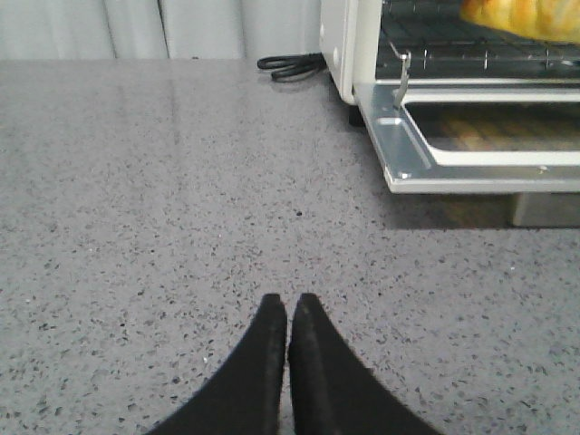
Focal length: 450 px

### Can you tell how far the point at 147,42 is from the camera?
620 millimeters

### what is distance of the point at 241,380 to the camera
74 millimeters

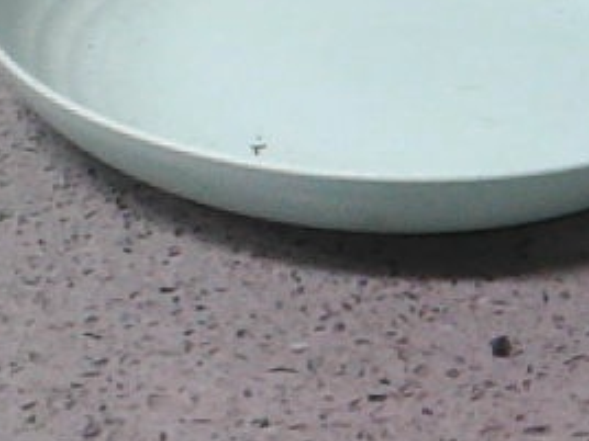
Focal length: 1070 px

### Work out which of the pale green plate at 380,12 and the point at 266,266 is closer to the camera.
the point at 266,266

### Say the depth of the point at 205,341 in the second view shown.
203 millimeters

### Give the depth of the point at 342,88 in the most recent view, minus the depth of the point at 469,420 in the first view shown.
120 millimeters

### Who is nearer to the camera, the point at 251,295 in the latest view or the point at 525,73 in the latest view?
the point at 251,295 in the latest view

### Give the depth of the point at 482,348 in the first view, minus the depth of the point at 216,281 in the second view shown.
-34 millimeters

